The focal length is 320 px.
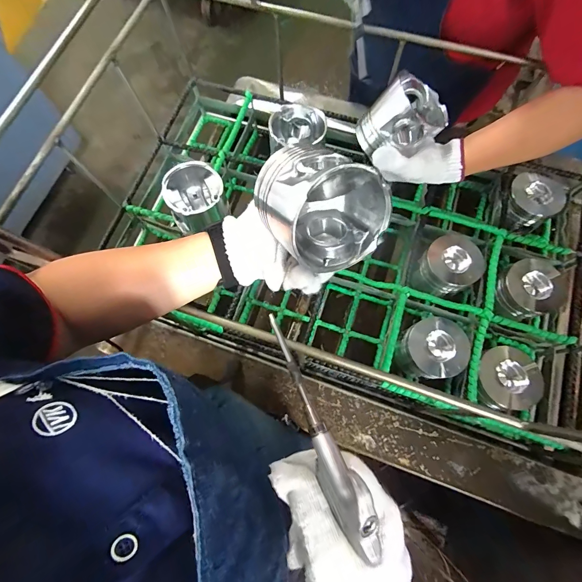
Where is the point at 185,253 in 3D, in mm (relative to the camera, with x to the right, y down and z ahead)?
(-109, -39, 336)

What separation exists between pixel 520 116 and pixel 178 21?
179.7 centimetres

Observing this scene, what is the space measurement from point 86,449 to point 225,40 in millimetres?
2070

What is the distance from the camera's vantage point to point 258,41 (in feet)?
5.561

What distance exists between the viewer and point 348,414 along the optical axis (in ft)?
1.770

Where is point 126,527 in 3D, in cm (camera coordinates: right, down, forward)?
(-8.3, 11.9, 16.2)

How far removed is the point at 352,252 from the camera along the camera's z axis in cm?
29.2

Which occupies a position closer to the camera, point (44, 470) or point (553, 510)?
point (44, 470)

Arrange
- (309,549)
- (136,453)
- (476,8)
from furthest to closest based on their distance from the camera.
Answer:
(476,8) → (309,549) → (136,453)

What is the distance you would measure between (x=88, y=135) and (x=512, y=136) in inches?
66.05

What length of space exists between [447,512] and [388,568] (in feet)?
3.469

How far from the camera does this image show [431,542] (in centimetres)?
100.9

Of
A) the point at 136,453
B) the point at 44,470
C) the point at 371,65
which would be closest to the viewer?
the point at 44,470

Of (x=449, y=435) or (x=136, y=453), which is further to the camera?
(x=449, y=435)

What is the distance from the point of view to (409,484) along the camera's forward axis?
1.182 meters

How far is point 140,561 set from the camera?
15.5 centimetres

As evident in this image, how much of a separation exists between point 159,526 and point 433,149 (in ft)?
1.772

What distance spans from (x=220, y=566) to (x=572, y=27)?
0.584 m

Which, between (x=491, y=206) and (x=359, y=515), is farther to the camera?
(x=491, y=206)

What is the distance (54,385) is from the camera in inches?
7.30

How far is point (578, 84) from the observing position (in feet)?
1.243

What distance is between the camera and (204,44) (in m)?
1.663

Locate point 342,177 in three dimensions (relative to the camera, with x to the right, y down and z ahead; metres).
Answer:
(0.039, -0.086, 0.245)
